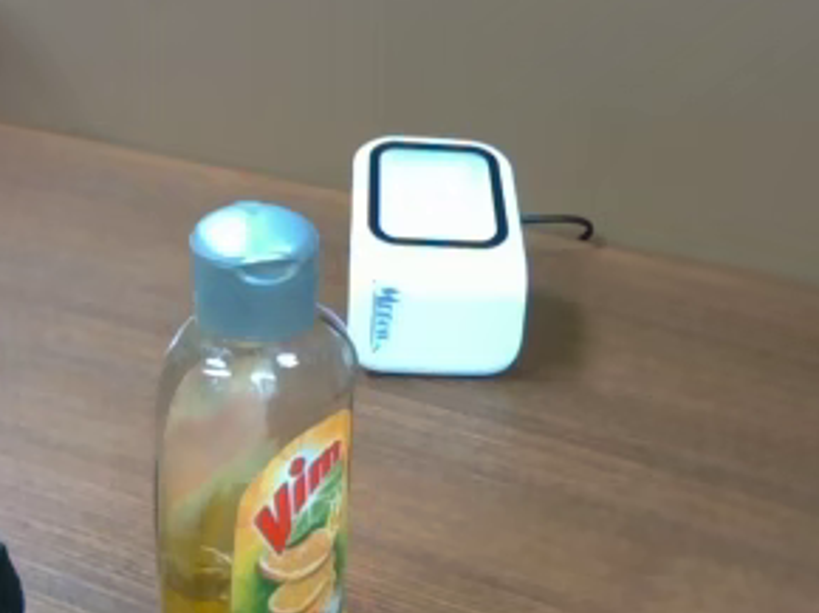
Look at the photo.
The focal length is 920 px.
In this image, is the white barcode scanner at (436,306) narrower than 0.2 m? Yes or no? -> yes
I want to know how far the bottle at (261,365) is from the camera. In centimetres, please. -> Depth: 22.9 cm.
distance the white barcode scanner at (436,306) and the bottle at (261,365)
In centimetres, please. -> ~22.9 cm
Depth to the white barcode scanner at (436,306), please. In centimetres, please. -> Its depth is about 45.5 cm.
